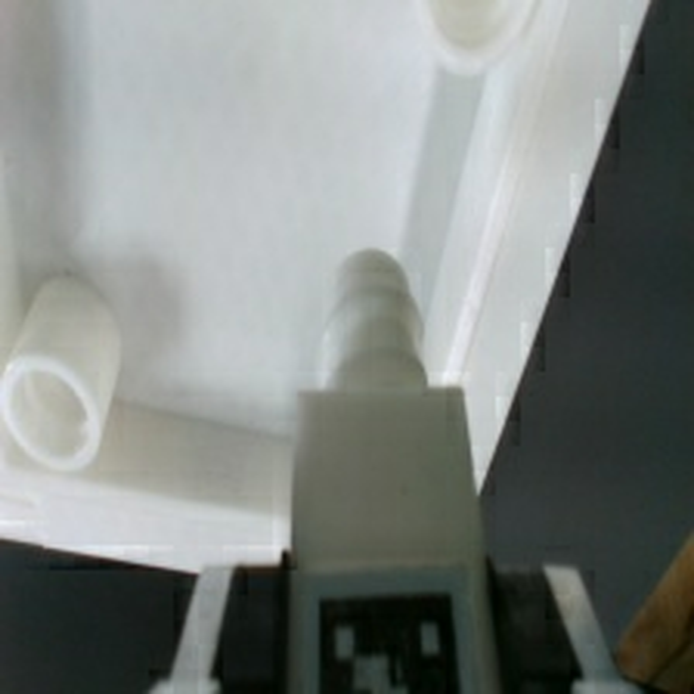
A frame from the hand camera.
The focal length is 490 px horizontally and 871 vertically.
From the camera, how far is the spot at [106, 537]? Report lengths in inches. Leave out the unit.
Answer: 7.5
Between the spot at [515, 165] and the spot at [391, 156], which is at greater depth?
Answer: spot at [391, 156]
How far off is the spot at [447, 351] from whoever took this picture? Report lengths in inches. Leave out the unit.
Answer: 6.6
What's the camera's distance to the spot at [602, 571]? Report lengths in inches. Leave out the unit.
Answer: 10.5
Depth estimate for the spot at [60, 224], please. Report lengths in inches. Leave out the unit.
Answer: 6.6
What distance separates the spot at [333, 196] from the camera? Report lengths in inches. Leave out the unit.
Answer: 6.7
